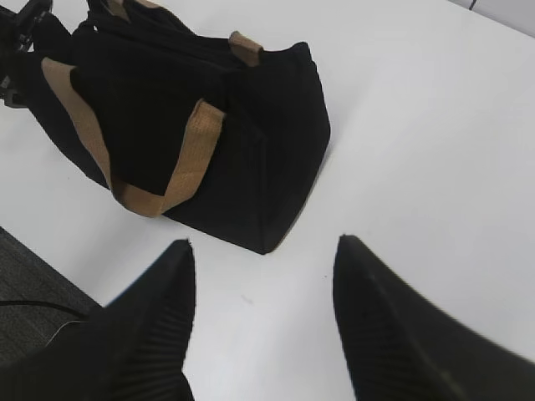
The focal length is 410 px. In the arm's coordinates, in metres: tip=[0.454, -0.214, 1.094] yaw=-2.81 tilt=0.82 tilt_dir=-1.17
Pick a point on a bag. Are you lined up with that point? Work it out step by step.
Bag: at (185, 125)
Where the gripper would land, going straight down: (285, 330)
Gap right in the image ≈ -0.068 m
Gap up in the image ≈ 0.138 m
Image right, in the arm's axes = (cos(yaw), sin(yaw)) = (cos(-2.81), sin(-2.81)) = (-0.946, -0.326)
Image up, in the arm's axes = (-sin(yaw), cos(yaw)) = (0.326, -0.946)
Move = gap right * image right + gap up * image up = -0.068 * (-0.946, -0.326) + 0.138 * (0.326, -0.946) = (0.109, -0.108) m
Target = tip + move = (0.454, -0.214) + (0.109, -0.108) = (0.563, -0.322) m
Length of the move = sqrt(0.109^2 + (-0.108)^2) = 0.153 m
Lined up (within 0.02 m)? 0.153 >= 0.02, so no
